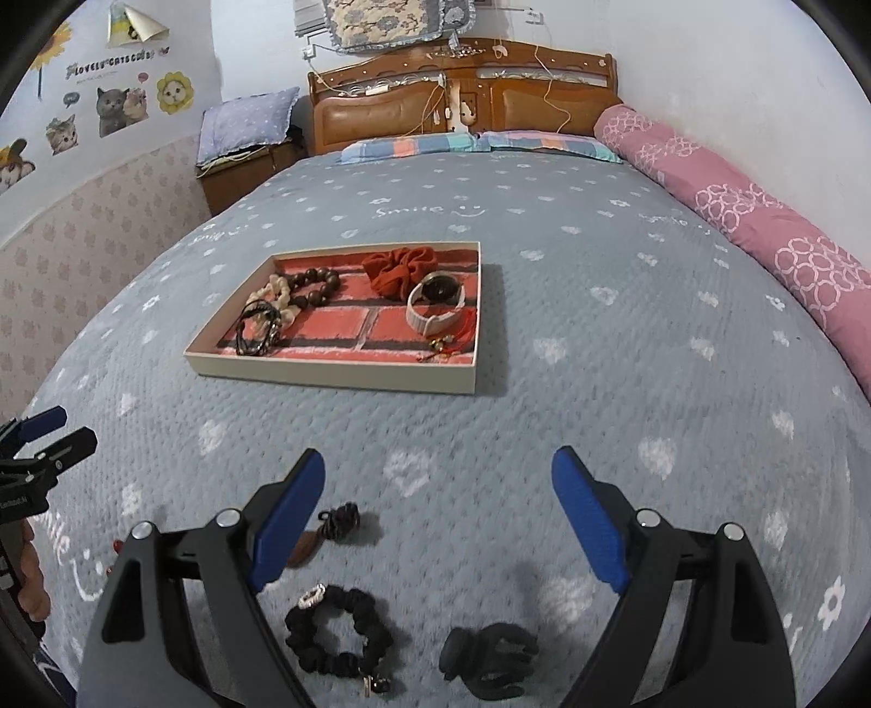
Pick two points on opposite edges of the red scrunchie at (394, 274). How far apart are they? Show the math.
Actual size ~ 8.3 cm
Edges: (370, 281), (437, 267)
Apparent size = sqrt((437 - 370)**2 + (281 - 267)**2) = 68 px
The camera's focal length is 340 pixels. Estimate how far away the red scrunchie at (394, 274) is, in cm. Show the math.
Distance = focal length * actual size / apparent size = 340 * 8.3 / 68 = 41.5 cm
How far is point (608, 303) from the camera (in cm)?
36.8
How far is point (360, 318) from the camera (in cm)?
37.5
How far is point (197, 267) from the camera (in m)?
0.58
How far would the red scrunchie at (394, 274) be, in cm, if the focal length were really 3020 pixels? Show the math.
Distance = focal length * actual size / apparent size = 3020 * 8.3 / 68 = 368.6 cm
